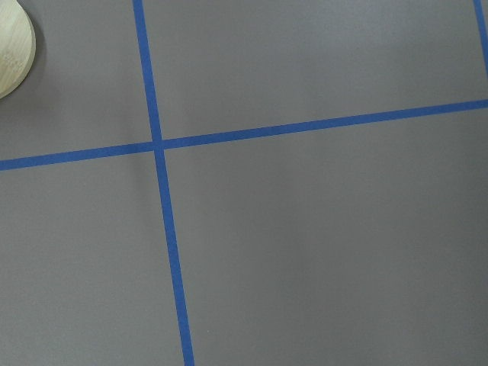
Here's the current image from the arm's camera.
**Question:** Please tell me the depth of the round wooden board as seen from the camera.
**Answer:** Approx. 34.1 cm.

